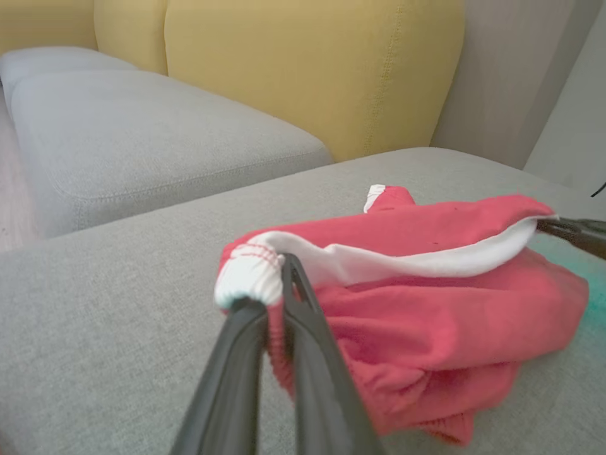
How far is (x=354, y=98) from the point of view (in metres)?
0.702

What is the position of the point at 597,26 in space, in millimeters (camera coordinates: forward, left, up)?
(803, -737, 505)

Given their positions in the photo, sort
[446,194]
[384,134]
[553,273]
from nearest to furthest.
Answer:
[553,273], [446,194], [384,134]

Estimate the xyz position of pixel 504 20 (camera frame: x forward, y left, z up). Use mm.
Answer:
(740, -461, 473)

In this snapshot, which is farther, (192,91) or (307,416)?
(192,91)

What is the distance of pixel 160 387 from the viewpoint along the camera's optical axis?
15.5 centimetres

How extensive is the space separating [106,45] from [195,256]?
91.60 inches

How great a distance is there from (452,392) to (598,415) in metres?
0.127

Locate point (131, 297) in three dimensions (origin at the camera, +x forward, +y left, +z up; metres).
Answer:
(0.205, 0.121, -0.050)

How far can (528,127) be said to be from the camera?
820 mm

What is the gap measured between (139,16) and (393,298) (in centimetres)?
183.0

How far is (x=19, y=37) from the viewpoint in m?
1.807

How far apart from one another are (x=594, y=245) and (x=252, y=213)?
29.0cm

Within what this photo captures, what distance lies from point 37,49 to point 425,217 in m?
2.410

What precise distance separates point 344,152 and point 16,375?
2.340 feet

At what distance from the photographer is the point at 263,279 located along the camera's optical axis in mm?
80

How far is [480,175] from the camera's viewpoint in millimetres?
511

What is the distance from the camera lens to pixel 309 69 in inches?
30.10

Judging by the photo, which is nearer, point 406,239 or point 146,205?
point 406,239

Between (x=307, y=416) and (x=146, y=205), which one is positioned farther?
(x=146, y=205)

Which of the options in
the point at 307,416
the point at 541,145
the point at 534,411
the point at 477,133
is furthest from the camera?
the point at 541,145

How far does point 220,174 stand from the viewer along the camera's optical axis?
0.524 metres

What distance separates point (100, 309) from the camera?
0.635ft
